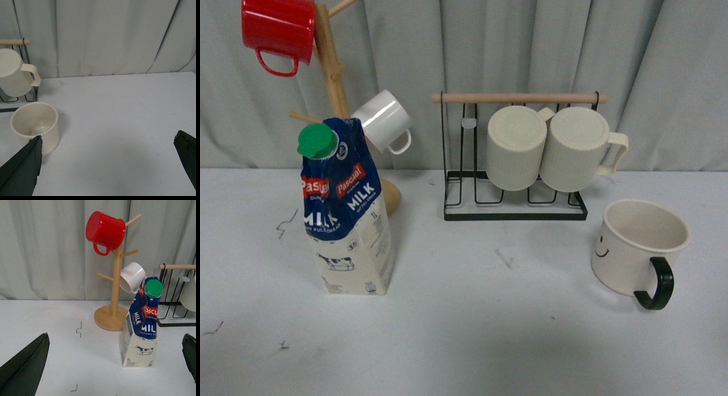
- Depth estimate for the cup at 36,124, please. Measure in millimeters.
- 405 mm
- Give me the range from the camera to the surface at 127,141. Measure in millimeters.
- 414 mm
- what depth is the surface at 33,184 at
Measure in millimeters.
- 85 mm
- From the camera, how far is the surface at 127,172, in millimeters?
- 354 mm
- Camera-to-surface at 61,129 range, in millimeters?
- 417 mm
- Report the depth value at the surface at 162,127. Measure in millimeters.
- 463 mm
